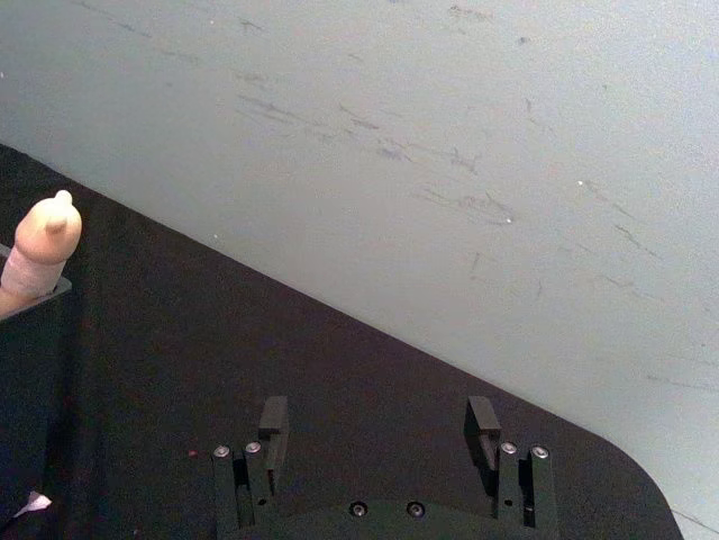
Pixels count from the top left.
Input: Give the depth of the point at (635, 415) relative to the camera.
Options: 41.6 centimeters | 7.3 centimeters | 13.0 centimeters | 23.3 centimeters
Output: 41.6 centimeters
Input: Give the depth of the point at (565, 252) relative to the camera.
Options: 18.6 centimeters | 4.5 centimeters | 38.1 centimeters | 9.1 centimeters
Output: 38.1 centimeters
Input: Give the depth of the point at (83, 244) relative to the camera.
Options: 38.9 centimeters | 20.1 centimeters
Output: 38.9 centimeters
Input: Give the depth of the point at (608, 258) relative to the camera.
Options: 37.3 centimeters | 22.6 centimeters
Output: 37.3 centimeters
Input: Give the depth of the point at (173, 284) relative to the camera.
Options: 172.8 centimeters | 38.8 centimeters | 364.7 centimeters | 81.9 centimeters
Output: 38.8 centimeters
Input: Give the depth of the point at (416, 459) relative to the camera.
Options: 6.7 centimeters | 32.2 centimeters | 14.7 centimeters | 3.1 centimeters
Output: 32.2 centimeters
